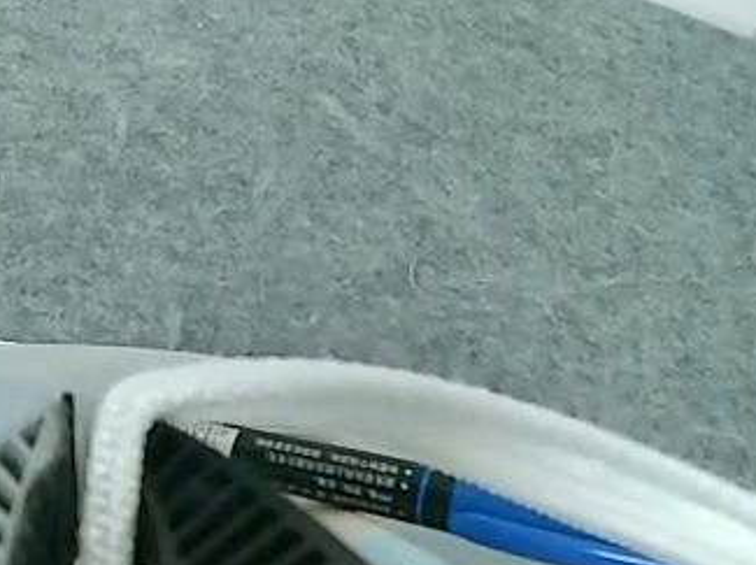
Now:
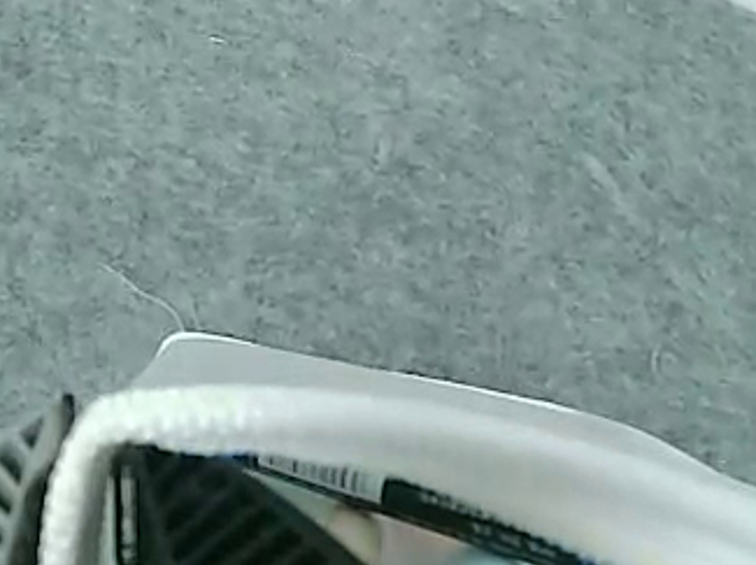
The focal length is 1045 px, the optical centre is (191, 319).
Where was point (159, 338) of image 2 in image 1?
out of view
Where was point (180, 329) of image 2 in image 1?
out of view
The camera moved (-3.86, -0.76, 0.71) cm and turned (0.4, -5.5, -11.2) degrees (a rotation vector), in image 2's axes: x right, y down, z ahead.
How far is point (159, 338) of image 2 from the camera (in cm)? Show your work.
In image 1: out of view, so can't triangulate
Depth ≈ 30.4 cm
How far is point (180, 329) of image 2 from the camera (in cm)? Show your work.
In image 1: out of view, so can't triangulate
Depth ≈ 30.6 cm
